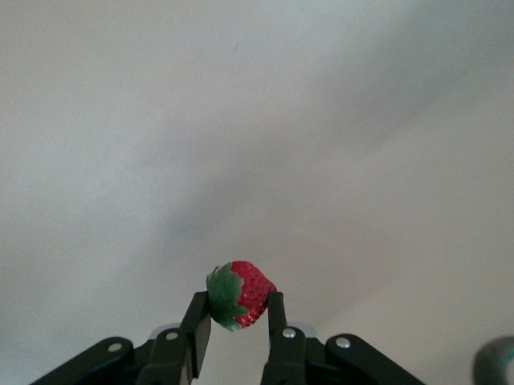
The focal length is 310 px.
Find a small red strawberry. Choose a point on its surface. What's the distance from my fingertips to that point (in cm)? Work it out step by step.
Where the fingertips would meet: at (238, 306), depth: about 16.4 cm
Small red strawberry: at (241, 293), depth: about 14.4 cm
Forward = object depth - fingertip depth = 14.4 - 16.4 = -2.0 cm
Right of the fingertips: about 0.3 cm
Down from the fingertips: about -1.3 cm
Straight-line distance = sqrt(forward^2 + right^2 + down^2) = sqrt((-2.0)^2 + 0.3^2 + (-1.3)^2) = 2.4 cm
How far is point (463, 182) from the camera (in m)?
0.289
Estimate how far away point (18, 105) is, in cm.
27.6
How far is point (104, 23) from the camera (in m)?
0.250
